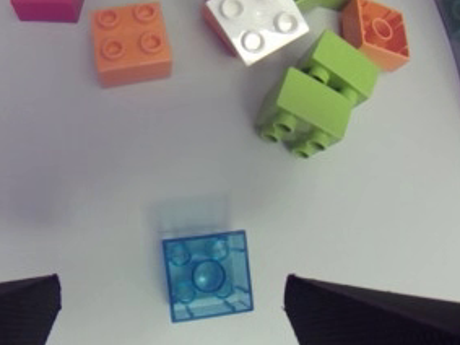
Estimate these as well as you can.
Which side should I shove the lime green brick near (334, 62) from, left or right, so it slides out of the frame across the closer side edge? left
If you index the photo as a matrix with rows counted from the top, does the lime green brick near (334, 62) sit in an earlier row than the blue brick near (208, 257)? yes
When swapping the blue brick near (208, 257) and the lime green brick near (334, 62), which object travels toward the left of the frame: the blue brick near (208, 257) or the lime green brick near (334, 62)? the lime green brick
